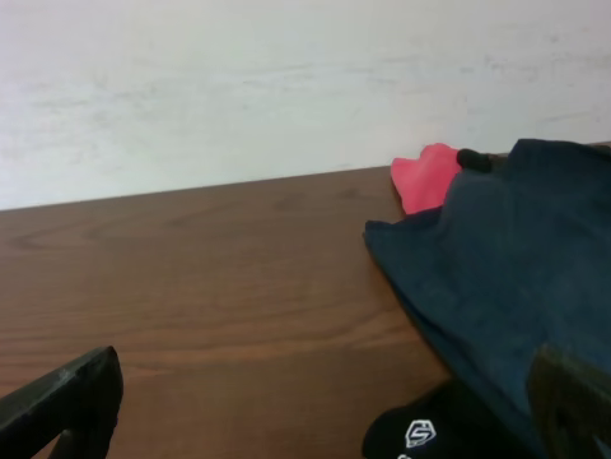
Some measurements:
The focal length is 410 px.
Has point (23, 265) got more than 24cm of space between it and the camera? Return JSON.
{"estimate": true}
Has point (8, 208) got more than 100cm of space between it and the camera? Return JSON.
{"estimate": false}
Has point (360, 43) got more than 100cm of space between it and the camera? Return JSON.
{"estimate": false}
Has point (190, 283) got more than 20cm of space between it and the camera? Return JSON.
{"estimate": true}
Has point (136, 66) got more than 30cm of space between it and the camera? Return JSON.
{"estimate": true}
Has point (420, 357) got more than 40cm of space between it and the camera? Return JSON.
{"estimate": false}
